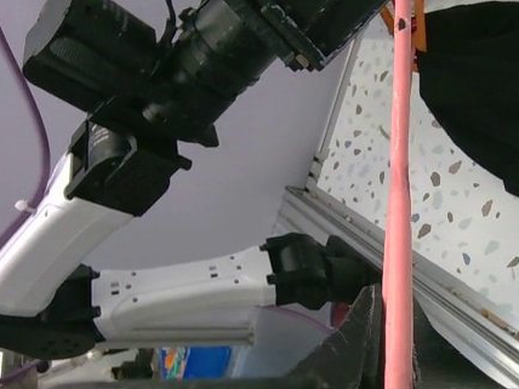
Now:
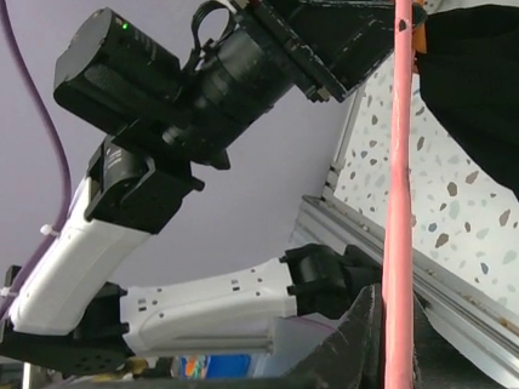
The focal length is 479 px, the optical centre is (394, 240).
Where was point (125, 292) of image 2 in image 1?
[97, 275]
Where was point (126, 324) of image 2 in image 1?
[98, 307]
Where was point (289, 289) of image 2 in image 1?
[268, 277]
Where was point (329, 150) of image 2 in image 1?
[313, 141]
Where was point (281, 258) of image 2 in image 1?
[262, 246]
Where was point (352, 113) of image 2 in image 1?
[336, 102]
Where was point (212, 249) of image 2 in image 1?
[193, 238]
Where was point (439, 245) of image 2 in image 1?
[421, 235]
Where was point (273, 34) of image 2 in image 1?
moved
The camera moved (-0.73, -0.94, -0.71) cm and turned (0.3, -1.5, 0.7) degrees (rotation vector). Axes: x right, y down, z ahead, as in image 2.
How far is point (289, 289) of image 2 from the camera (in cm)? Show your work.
Match in image 1: (268, 277)
Lens distortion: small
Corrected for the turn = (268, 277) rotated by (-0.3, 1.5, -0.7) degrees = (282, 281)
Disparity in y = 281 − 289 = -8 px, too small to triangulate
Estimated depth ≈ 57.9 cm
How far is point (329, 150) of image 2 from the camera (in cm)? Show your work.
Match in image 1: (313, 141)
Lens distortion: small
Corrected for the turn = (313, 141) rotated by (-0.3, 1.5, -0.7) degrees = (325, 145)
Disparity in y = 145 − 150 = -5 px, too small to triangulate
Estimated depth ≈ 89.4 cm
